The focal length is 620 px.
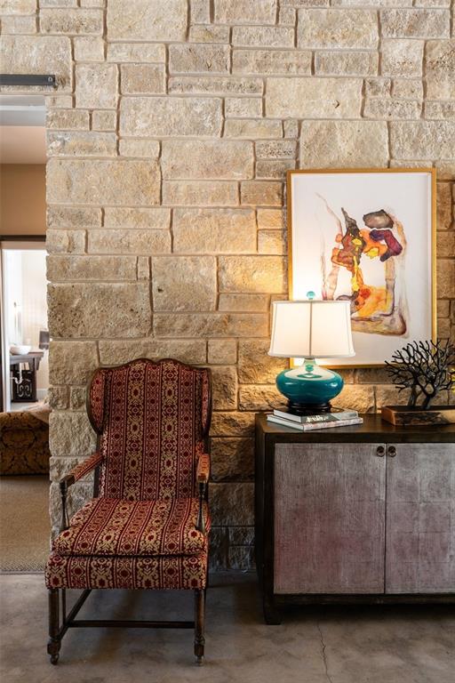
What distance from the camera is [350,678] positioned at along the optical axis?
219 centimetres

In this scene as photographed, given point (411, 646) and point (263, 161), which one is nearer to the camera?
point (411, 646)

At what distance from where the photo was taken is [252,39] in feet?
9.96

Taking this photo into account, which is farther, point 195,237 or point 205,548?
point 195,237

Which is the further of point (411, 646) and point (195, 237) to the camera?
point (195, 237)

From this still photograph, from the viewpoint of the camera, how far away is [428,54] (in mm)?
3070

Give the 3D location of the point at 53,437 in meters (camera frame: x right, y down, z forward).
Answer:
(-0.86, 0.48, 3.09)

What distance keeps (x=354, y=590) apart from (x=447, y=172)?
202 cm

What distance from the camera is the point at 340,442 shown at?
101 inches

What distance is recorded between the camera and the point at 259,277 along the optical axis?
121 inches

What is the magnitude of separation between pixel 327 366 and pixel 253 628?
124 centimetres

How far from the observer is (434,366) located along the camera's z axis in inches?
112

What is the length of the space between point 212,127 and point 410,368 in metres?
1.50

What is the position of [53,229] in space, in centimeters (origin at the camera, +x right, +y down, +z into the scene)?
(-85, -55, 305)

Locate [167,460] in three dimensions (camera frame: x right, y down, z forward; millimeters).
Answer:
(-274, 542, 2836)

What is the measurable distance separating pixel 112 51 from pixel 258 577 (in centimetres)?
265

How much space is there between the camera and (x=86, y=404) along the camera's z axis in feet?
9.42

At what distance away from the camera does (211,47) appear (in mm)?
3033

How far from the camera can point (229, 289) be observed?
3.08 m

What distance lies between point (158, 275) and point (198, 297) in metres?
0.23

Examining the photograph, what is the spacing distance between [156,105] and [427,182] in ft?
4.54
